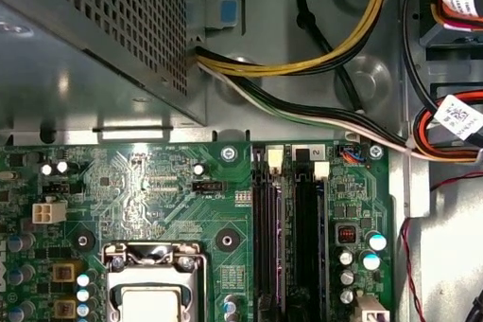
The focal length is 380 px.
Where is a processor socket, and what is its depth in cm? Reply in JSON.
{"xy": [151, 315], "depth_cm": 18.3}
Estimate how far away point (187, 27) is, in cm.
16.5
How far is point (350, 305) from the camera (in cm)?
17.4
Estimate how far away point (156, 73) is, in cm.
12.2
